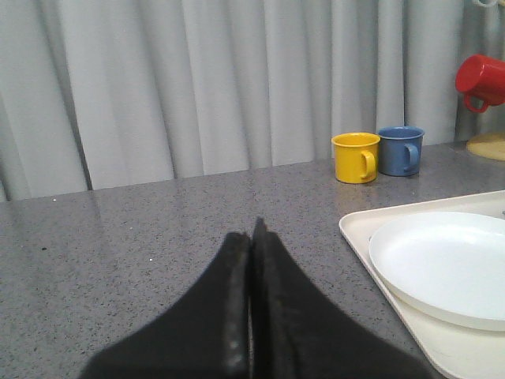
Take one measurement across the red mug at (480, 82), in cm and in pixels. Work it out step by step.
Real span ≈ 10.3 cm
Endpoints: (480, 54), (480, 112)
Apparent span = 112 - 54 = 58 px
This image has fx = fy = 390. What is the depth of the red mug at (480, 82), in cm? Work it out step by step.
Distance from the camera = focal length × real span / apparent span = 390 × 10.3 / 58 = 69.3 cm
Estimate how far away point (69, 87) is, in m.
0.694
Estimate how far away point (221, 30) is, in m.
0.680
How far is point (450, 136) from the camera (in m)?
0.806
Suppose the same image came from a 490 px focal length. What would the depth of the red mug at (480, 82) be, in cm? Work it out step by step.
Distance from the camera = focal length × real span / apparent span = 490 × 10.3 / 58 = 87.0 cm
